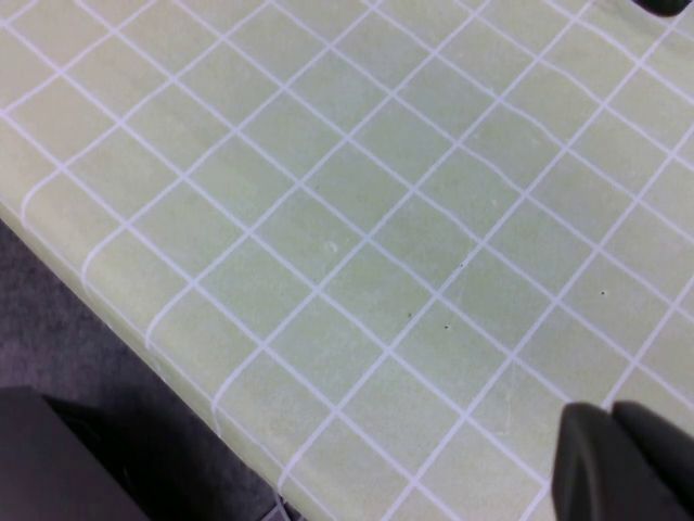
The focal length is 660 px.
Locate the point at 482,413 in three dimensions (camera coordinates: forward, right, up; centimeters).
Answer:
(32.0, 6.7, -6.7)

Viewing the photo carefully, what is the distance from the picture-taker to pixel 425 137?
372 mm

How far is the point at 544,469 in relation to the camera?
31.3 cm

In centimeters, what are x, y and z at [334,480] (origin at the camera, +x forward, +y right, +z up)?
(30.5, -0.5, -9.5)

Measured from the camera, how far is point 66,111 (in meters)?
0.36

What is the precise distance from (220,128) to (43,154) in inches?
3.67

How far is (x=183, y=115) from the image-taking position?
36.6 cm

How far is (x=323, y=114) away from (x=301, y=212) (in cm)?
6.2

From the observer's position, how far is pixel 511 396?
1.062 feet

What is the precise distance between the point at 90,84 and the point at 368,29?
0.16 metres

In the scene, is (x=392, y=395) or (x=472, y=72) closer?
(x=392, y=395)

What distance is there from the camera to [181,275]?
33.3 centimetres

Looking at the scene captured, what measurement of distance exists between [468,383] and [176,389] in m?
0.15

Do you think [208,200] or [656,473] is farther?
[208,200]

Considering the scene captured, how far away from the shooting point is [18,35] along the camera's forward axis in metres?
0.38

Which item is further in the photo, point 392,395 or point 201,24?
point 201,24

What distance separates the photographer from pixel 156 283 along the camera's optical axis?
33.1 cm

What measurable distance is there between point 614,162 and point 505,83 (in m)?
0.08

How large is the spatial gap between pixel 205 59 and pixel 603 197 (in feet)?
0.78

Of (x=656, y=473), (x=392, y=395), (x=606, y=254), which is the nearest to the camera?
(x=656, y=473)

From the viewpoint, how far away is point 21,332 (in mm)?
1142

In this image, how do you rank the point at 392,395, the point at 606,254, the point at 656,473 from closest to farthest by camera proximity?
the point at 656,473
the point at 392,395
the point at 606,254

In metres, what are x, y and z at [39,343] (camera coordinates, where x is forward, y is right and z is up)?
(1.137, -0.522, -0.118)
